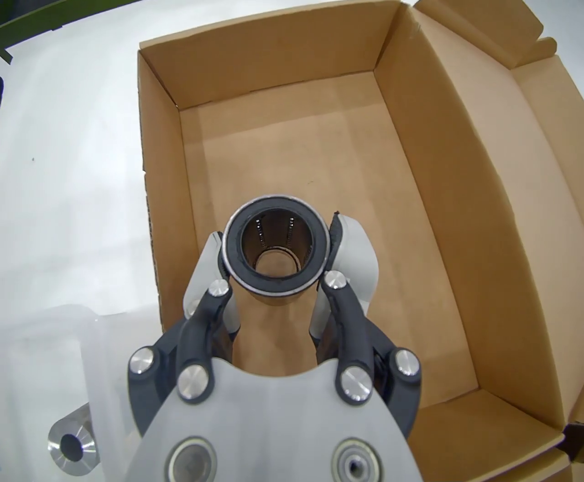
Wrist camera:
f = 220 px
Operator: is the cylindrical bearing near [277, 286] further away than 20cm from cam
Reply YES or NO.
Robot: NO
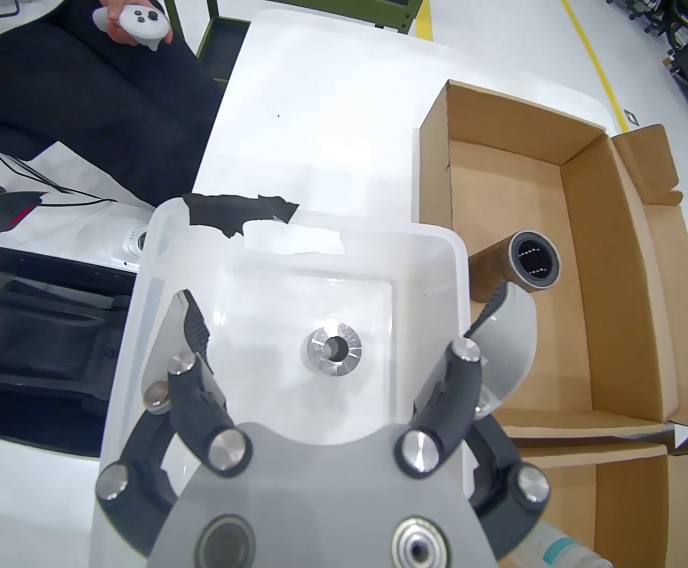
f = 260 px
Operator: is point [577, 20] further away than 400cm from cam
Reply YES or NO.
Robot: NO
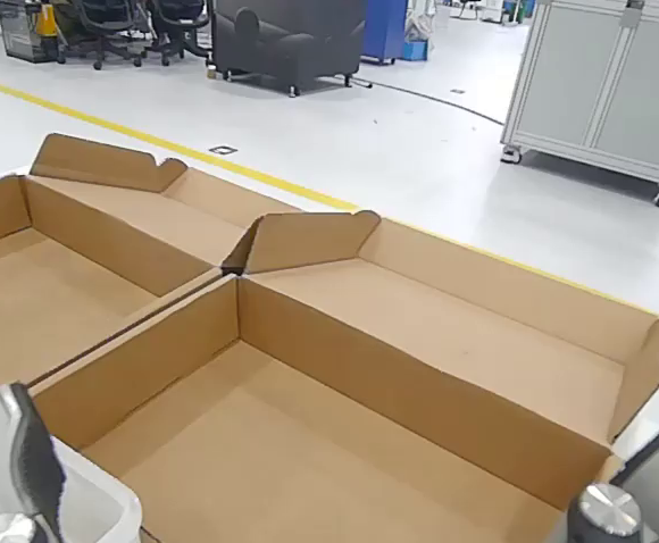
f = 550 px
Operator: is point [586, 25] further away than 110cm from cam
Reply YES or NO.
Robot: YES
